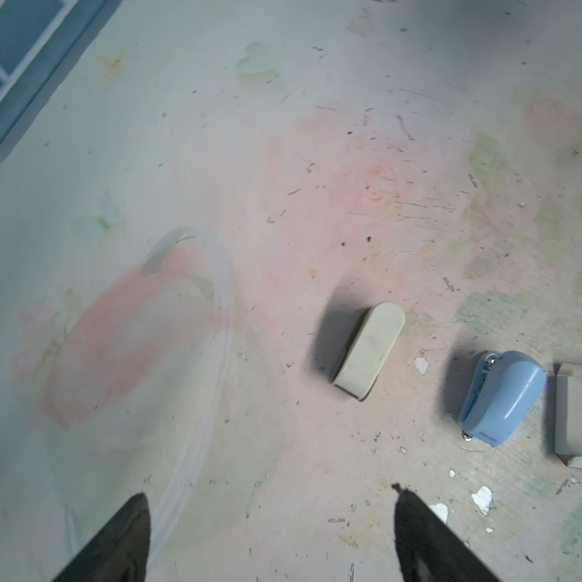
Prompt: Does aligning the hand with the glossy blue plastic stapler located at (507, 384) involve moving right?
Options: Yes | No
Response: Yes

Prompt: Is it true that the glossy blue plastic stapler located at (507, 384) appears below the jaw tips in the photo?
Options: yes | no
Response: no

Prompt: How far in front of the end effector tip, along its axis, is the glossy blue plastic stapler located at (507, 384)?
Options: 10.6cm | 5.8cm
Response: 10.6cm

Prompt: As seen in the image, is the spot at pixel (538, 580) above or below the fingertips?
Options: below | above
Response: below

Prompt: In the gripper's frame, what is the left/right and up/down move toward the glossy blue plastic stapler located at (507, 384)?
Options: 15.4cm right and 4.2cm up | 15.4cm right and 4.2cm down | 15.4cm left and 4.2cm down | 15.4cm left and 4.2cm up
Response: 15.4cm right and 4.2cm down

